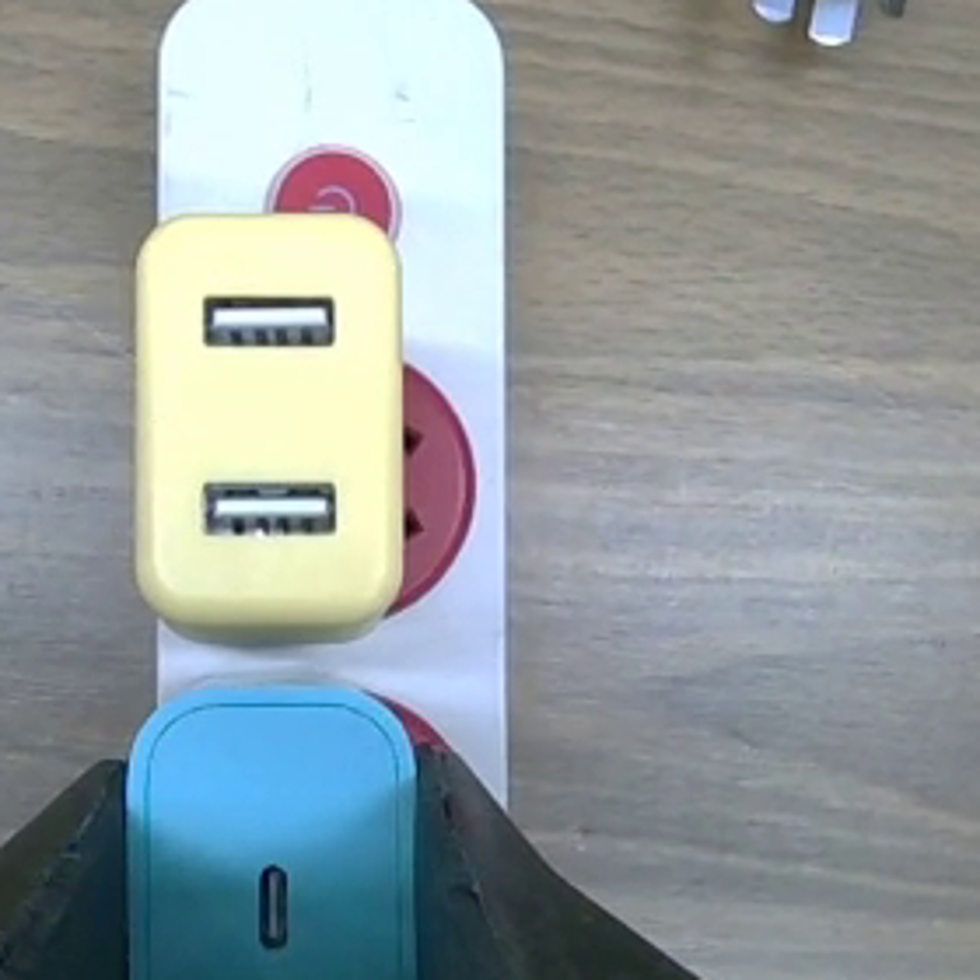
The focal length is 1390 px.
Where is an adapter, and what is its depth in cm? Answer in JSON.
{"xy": [274, 796], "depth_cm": 13.1}
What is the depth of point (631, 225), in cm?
21.0
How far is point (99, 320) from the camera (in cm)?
20.6
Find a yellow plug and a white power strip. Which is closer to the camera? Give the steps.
Yellow plug: at (267, 341), depth ≈ 13.1 cm
White power strip: at (313, 96), depth ≈ 17.8 cm
Depths: 13.1 < 17.8
Answer: yellow plug
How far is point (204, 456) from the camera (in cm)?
13.1
